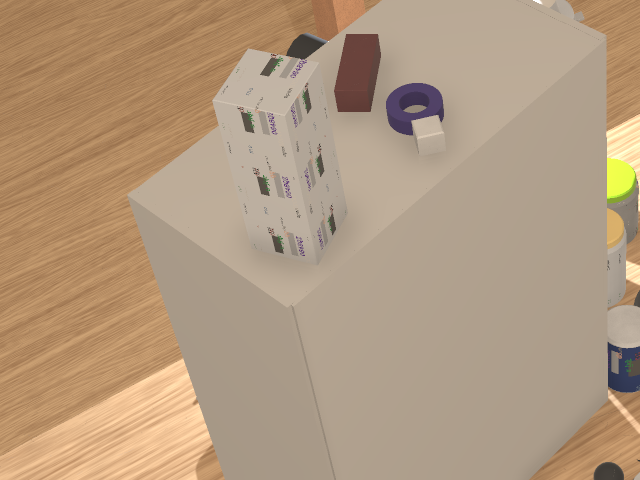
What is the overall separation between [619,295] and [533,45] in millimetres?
665

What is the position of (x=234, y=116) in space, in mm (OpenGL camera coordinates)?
(-75, 109, -1324)

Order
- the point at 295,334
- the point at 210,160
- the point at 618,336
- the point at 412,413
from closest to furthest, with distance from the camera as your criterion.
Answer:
the point at 295,334 < the point at 210,160 < the point at 412,413 < the point at 618,336

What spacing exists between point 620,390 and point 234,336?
28.42 inches

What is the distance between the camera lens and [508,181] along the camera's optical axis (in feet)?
5.216

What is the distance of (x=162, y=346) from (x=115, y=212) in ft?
1.472

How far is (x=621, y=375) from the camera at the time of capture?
6.713 feet

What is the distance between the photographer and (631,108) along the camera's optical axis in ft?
11.751

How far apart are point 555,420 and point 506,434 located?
0.387 feet

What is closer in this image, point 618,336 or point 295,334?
point 295,334

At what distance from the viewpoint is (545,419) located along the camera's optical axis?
195.3 centimetres

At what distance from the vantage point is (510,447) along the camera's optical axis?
1915mm

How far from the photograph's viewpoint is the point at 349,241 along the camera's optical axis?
145.5 centimetres

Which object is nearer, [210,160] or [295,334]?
[295,334]

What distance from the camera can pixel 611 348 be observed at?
2014 millimetres

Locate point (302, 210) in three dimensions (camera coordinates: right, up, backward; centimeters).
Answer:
(-1.6, 2.7, -138.4)

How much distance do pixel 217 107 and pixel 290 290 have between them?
0.662 ft

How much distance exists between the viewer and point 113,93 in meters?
3.892

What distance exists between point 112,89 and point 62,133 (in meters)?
0.188

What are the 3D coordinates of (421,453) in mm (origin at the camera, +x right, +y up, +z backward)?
(118, -248, -1743)

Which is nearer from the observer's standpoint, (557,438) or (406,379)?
(406,379)

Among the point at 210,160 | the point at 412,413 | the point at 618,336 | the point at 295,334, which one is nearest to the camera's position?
the point at 295,334

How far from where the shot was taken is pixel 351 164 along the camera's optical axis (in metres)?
1.525
